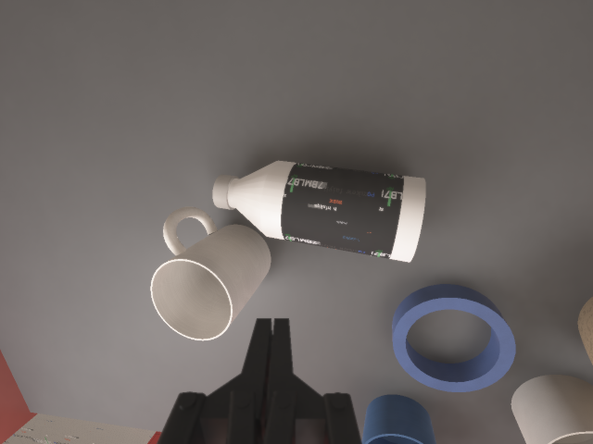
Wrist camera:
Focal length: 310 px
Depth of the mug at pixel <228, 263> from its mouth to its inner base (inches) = 4
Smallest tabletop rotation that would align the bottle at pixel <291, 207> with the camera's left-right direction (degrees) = 5
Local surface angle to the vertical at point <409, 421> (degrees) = 4
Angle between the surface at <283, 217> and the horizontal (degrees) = 8
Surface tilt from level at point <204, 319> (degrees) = 90
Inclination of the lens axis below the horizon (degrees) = 67
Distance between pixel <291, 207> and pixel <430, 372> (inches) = 8
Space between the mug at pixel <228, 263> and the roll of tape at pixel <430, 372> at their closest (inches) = 5
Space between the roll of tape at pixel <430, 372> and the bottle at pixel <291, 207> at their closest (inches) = 2
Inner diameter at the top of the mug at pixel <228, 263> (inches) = 3
